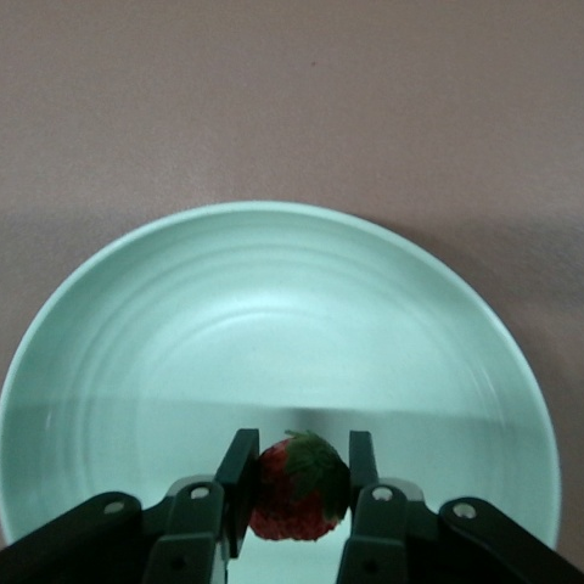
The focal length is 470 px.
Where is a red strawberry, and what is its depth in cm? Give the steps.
Location: (302, 501)
Endpoints: (295, 539), (311, 432)
Size in the image = √((311 - 295)² + (539 - 432)²) = 108 px
Physical size ≈ 3.1 cm
Distance from the camera = focal length × physical size / size in the image = 470 × 3.1 / 108 = 13.5 cm
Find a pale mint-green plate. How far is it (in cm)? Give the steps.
Location: (273, 316)
Endpoints: (10, 370), (532, 374)
Size in the image = √((532 - 10)² + (374 - 370)²) = 522 px
Physical size ≈ 17.8 cm
Distance from the camera = focal length × physical size / size in the image = 470 × 17.8 / 522 = 16.0 cm
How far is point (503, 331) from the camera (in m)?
0.15
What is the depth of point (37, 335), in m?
0.17
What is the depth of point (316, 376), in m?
0.18
